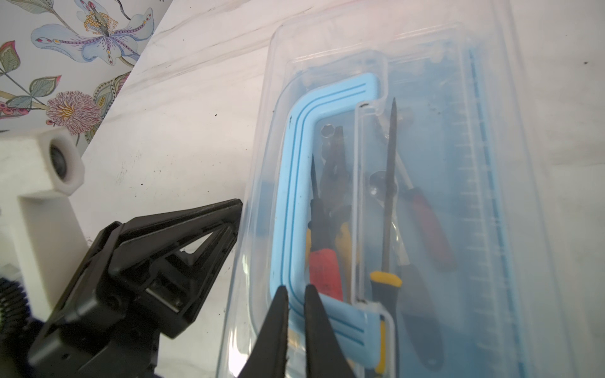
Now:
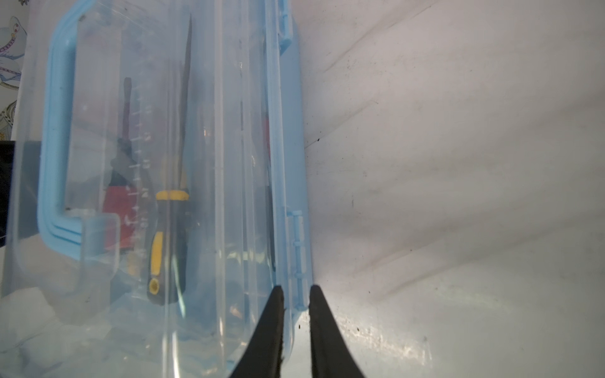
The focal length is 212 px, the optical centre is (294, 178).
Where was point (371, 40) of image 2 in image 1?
[530, 169]
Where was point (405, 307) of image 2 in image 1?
out of view
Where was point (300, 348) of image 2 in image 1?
out of view
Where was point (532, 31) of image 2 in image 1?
out of view
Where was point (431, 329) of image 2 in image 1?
out of view
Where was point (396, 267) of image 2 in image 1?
out of view
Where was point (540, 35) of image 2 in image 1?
out of view
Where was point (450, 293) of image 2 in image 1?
out of view
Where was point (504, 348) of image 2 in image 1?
out of view
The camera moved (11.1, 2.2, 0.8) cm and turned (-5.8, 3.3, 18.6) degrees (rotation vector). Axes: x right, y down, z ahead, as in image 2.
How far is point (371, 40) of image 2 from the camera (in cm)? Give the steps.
In image 1: (530, 169)
Lens distortion: small, but non-square pixels can throw off triangulation
Estimated depth ≈ 17.9 cm
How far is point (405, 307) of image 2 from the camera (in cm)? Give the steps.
In image 1: out of view, so can't triangulate
Estimated depth ≈ 15.3 cm
